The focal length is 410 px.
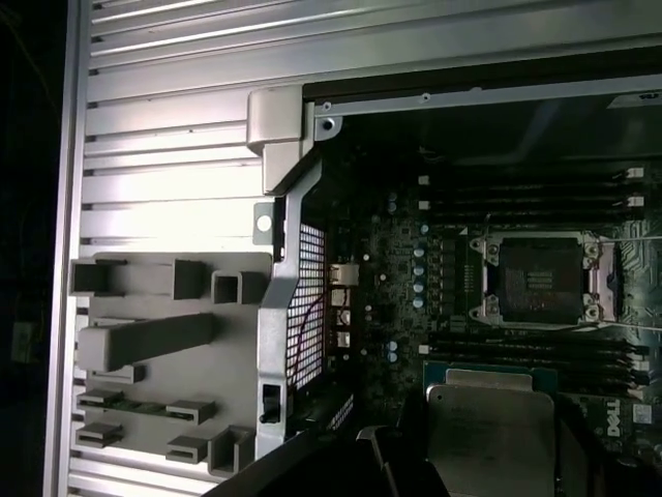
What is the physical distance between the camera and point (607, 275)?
0.871ft

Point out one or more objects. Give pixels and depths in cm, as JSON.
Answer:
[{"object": "cpu", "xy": [491, 435], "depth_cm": 15.2}]

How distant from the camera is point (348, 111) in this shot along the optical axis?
18.9 centimetres

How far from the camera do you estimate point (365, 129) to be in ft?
0.697

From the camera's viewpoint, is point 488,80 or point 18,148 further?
point 18,148

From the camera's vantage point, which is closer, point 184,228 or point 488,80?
point 488,80

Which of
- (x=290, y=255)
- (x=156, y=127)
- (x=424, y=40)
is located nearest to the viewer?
(x=290, y=255)

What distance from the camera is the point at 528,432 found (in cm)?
15.0

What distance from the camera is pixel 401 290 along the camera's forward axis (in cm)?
30.3

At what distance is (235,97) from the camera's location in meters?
0.370

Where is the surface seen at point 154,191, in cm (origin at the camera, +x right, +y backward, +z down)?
(-16.5, -38.6, -6.2)

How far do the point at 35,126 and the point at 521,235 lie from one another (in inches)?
70.90

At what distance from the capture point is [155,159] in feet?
1.273

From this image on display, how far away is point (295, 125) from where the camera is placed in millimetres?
194

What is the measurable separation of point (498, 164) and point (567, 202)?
0.053 meters

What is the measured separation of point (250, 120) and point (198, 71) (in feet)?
0.738

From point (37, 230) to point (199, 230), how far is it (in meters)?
1.480

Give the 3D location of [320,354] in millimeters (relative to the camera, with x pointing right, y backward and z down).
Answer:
(-6, -278, 67)
